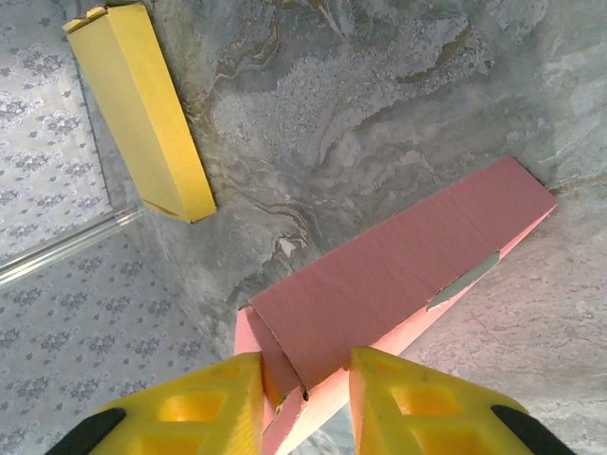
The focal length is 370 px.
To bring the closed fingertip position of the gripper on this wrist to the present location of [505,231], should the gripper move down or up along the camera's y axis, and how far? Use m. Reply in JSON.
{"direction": "up", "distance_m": 0.034}

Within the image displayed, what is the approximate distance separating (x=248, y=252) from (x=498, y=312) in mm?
258

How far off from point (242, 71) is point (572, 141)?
20.3 centimetres

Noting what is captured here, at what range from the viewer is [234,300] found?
50.7 centimetres

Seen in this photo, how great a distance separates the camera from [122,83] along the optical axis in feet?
1.087

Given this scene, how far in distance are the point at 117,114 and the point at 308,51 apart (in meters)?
0.263

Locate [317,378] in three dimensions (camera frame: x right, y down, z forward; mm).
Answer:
(3, 36, 87)

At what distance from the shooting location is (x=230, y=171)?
340 mm

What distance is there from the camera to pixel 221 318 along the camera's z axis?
0.604m

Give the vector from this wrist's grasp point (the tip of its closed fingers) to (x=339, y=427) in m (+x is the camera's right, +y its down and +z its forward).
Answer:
(0.042, 0.213, 0.364)

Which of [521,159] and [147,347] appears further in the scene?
[147,347]

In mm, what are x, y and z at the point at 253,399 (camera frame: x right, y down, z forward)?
(-10, 35, 76)

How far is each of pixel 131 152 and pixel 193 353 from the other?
52.8cm

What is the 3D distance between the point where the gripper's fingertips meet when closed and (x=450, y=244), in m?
0.062

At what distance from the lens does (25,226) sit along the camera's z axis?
0.721 meters

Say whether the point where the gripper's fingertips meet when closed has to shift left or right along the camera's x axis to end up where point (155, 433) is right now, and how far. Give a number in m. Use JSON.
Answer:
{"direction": "left", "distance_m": 0.025}

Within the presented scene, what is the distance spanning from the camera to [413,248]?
115 millimetres

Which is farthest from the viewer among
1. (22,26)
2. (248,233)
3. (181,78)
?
(22,26)

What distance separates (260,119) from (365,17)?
0.382 feet

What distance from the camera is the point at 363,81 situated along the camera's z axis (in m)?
0.190

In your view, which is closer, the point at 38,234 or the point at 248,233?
the point at 248,233

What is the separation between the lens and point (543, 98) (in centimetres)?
13.7

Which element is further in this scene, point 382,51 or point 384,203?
point 384,203

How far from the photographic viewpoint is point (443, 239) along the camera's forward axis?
0.120 metres

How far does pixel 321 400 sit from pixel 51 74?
62.7cm

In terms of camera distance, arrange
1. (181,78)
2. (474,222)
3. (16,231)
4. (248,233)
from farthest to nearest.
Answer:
(16,231) > (248,233) > (181,78) > (474,222)

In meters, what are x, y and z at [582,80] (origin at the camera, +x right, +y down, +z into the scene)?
(0.096, -0.051, 0.126)
